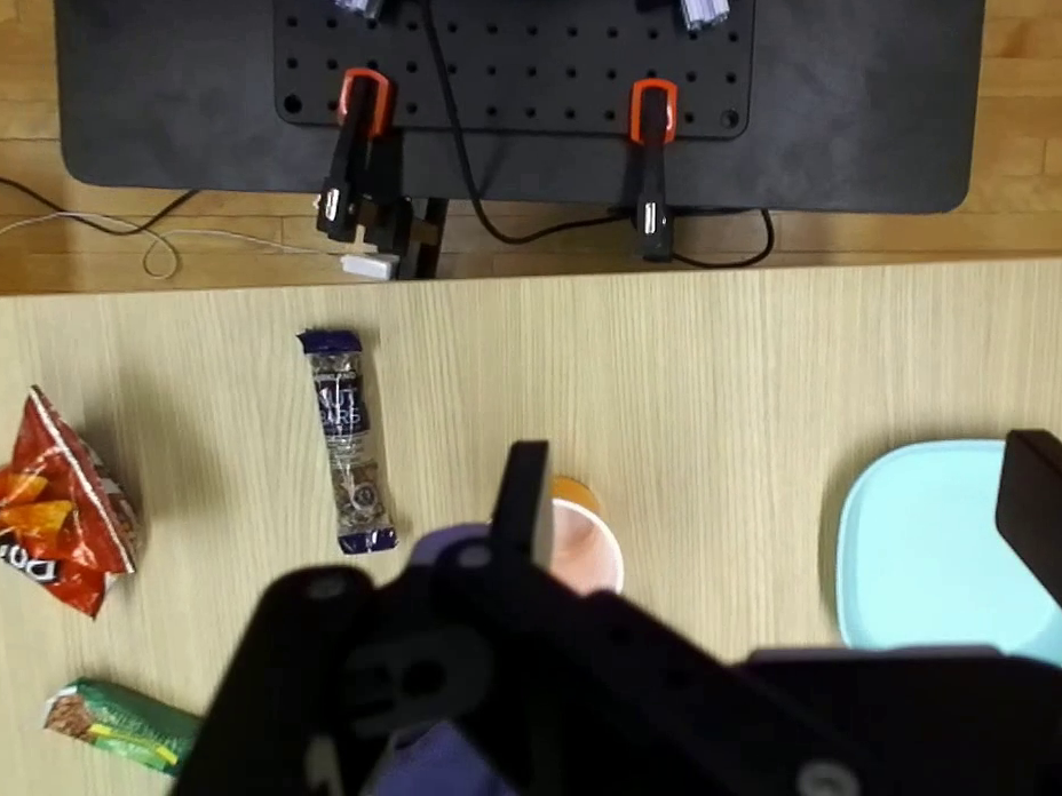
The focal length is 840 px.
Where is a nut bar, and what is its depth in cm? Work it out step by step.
Pixel: (345, 442)
Edge pixels: (327, 329), (371, 552)
Size in pixels = √((371 − 327)² + (552 − 329)²) = 227 px
Physical size ≈ 16.3 cm
Depth = focal length × physical size ÷ size in pixels = 840 × 16.3 ÷ 227 = 60.3 cm
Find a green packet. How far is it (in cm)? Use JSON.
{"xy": [127, 721], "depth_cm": 60.9}
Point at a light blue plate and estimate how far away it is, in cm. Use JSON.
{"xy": [922, 543], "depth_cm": 61.6}
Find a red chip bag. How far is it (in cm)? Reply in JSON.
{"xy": [64, 504], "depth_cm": 54.0}
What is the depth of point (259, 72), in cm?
54.2
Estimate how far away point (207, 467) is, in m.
0.612
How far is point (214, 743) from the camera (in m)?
0.080
